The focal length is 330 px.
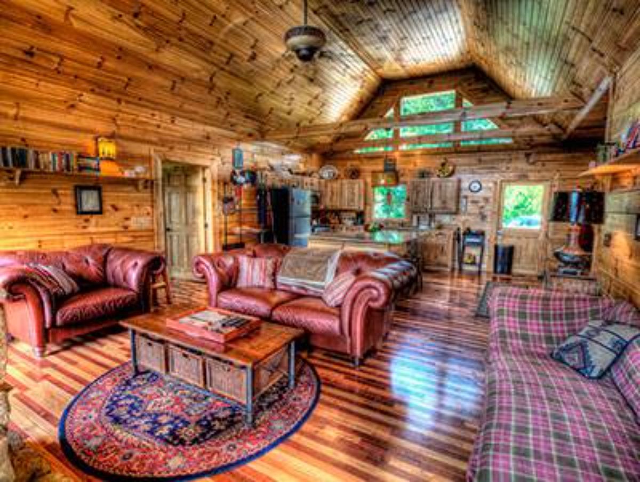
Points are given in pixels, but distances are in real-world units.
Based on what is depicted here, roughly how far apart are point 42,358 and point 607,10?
5600 millimetres

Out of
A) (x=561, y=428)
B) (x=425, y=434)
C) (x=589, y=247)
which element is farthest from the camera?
(x=589, y=247)

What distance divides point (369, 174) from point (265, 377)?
7.21 m

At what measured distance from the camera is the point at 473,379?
279cm

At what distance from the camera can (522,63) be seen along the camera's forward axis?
486 cm

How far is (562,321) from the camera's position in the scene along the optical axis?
2.36 metres

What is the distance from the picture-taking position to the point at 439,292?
5.68 m

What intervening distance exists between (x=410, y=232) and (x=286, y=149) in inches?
139

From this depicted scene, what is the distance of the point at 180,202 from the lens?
20.4 feet

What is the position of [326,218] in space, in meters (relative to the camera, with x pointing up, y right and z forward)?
(0.64, 0.19, 9.24)

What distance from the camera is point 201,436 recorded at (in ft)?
6.78

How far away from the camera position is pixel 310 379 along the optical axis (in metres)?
2.77

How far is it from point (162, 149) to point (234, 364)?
415 cm

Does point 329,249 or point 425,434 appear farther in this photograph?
point 329,249

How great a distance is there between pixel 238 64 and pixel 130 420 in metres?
4.69

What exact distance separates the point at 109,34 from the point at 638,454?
17.1 feet

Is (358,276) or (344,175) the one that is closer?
(358,276)

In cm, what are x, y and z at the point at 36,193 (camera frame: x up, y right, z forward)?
(55, -328, 384)

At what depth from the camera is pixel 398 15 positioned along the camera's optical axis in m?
5.05

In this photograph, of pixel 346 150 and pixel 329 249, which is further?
pixel 346 150

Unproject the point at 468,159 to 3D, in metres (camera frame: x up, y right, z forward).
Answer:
(1.88, 3.43, 7.70)

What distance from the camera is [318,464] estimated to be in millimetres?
1875

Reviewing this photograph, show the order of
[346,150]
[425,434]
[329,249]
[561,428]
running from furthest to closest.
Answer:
[346,150], [329,249], [425,434], [561,428]
